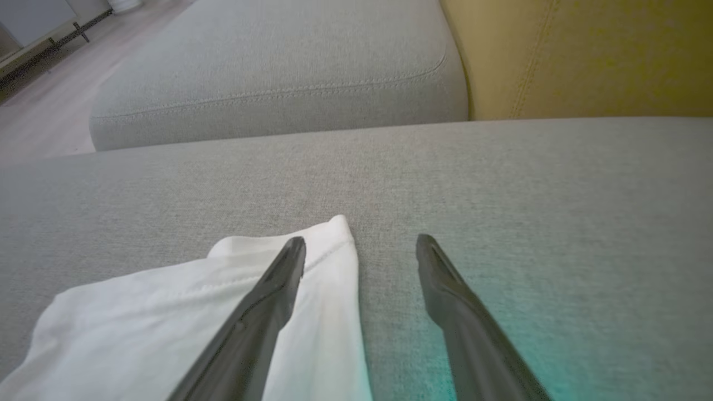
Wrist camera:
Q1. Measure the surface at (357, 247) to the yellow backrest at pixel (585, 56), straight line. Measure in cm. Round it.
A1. 27cm

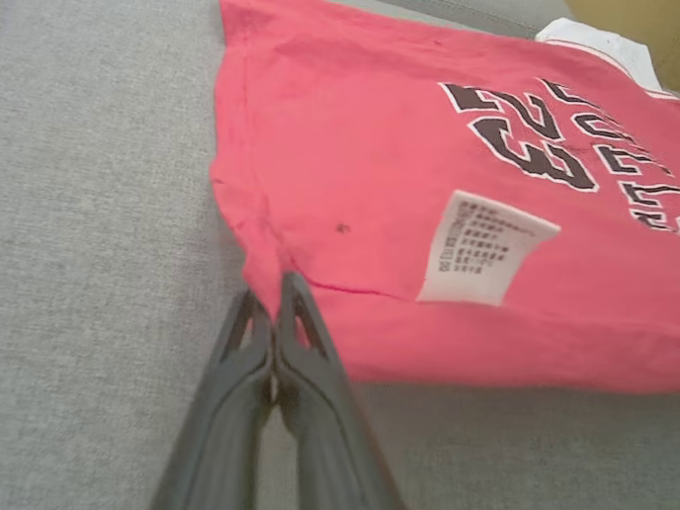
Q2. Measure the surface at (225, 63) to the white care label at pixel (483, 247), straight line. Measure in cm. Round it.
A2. 19cm

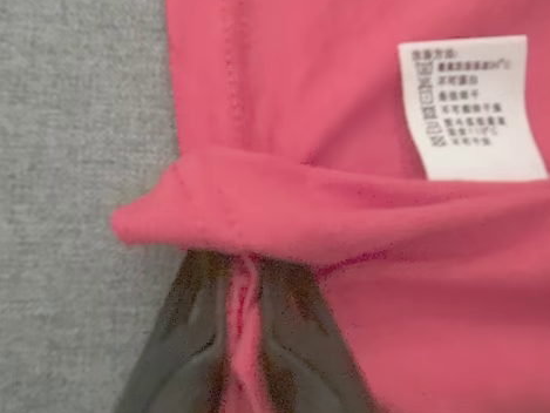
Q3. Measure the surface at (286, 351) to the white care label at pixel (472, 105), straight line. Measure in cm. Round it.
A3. 8cm

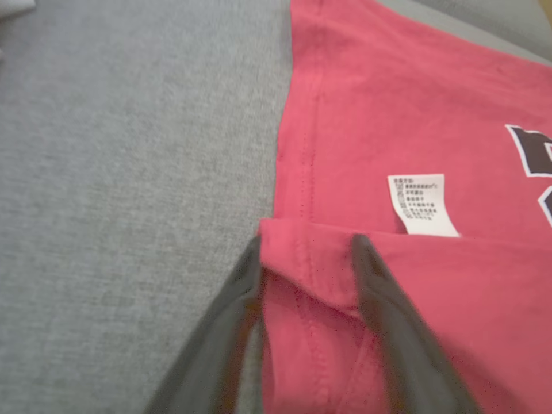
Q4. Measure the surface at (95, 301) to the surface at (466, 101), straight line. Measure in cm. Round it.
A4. 21cm

